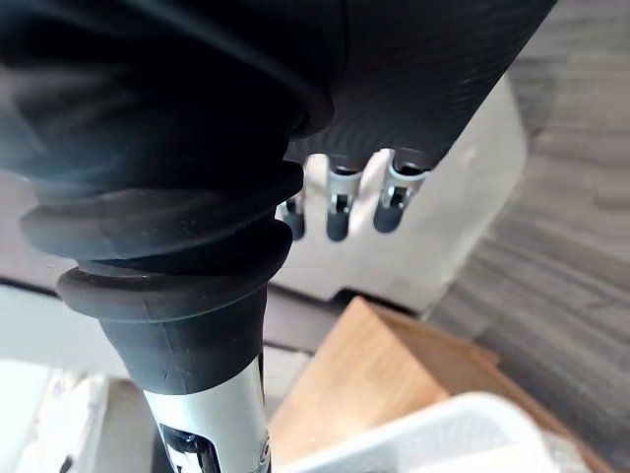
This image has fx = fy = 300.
[request] What's the camera depth reading for the surface at (272, 186)? Reply in plain English.
[reply] Close to 0.057 m.
[request] What's the camera depth reading for the surface at (449, 114)? Reply in plain English.
[reply] Close to 0.073 m.
[request] What's the camera depth reading for the surface at (145, 364)? Reply in plain English.
[reply] Close to 0.068 m.
[request] What's the camera depth reading for the surface at (519, 261)? Reply in plain English.
[reply] Close to 0.704 m.
[request] What's the camera depth reading for the surface at (236, 356)? Reply in plain English.
[reply] Close to 0.073 m.
